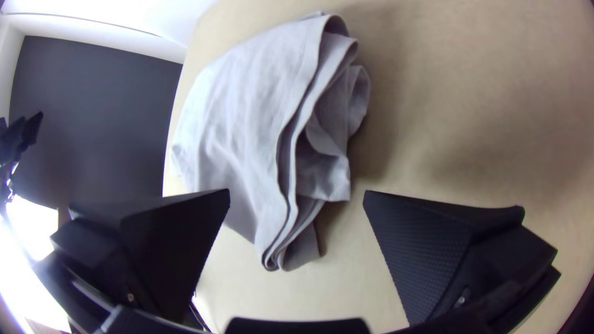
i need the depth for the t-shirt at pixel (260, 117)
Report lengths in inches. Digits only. 5.7
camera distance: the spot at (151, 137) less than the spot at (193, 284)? No
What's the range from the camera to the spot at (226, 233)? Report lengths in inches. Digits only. 11.0
